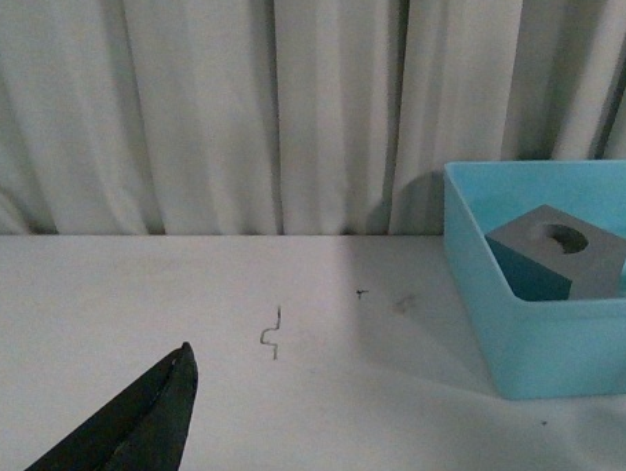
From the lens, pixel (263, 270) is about 57.8 centimetres away.
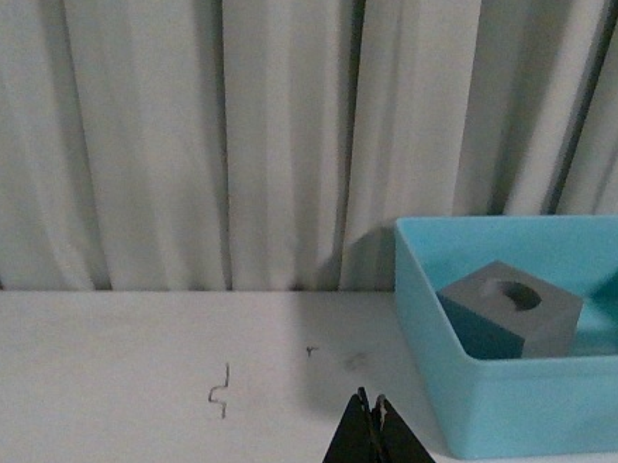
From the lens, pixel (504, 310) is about 47.3 centimetres away.
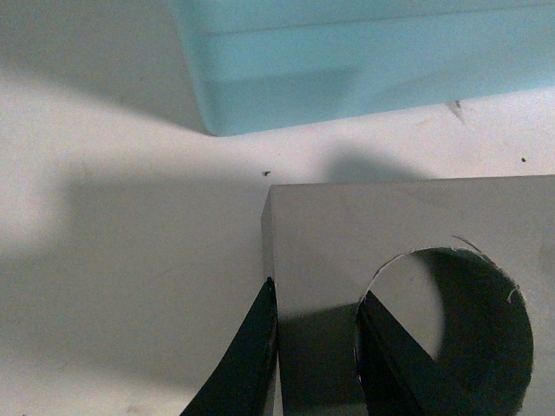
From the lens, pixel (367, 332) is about 8.1 centimetres away.
